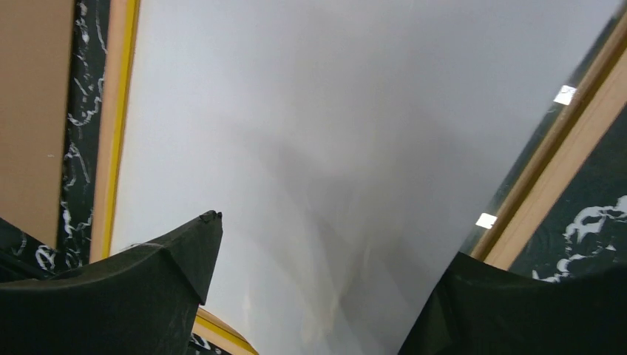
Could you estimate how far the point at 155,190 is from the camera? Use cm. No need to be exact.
30 centimeters
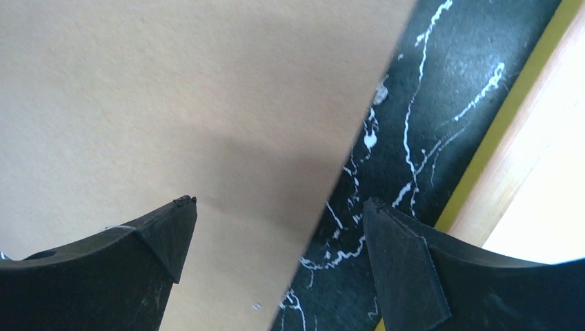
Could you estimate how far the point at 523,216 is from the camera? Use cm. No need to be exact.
13 centimeters
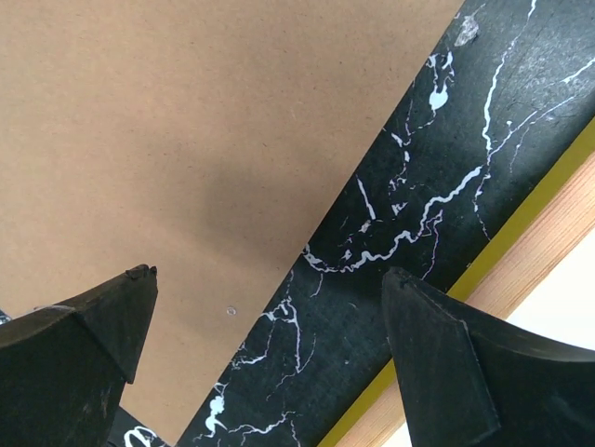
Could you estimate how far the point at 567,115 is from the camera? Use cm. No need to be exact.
13 centimeters
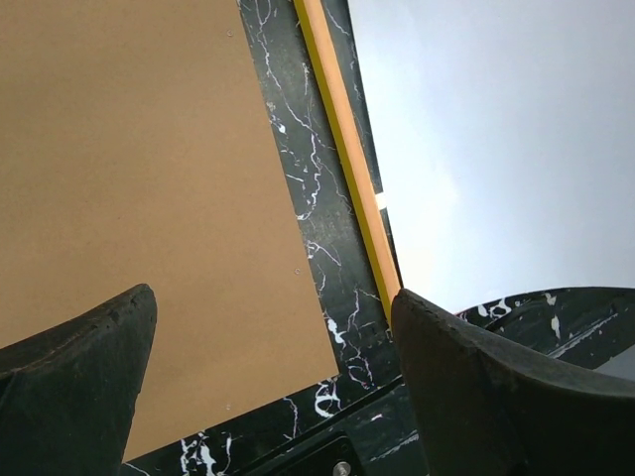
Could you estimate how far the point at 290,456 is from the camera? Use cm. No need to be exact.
43 centimeters
